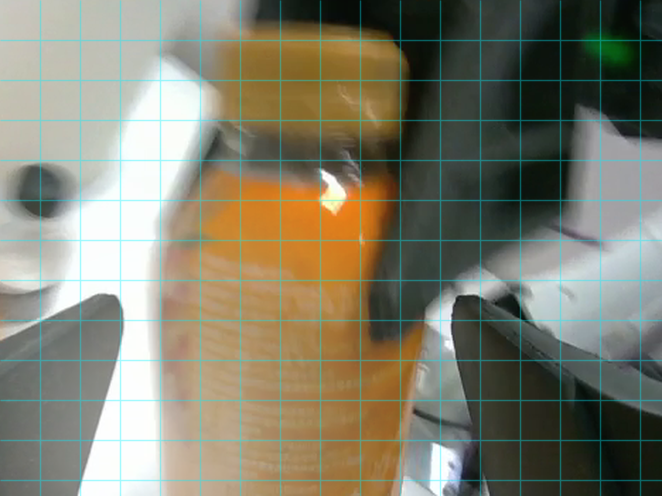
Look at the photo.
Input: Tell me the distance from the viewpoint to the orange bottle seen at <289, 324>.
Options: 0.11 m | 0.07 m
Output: 0.11 m
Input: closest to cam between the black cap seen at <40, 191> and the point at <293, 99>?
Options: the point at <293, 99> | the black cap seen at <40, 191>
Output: the point at <293, 99>
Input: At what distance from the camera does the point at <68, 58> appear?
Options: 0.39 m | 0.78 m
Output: 0.39 m
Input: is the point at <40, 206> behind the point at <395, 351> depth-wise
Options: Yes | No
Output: Yes
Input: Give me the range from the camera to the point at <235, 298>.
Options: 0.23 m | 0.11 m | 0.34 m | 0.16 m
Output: 0.11 m
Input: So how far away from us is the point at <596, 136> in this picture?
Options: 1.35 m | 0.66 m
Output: 0.66 m
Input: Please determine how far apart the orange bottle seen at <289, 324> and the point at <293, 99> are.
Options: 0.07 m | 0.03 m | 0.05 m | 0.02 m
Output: 0.05 m
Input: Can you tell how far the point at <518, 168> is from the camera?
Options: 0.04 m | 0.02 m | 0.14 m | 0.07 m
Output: 0.14 m
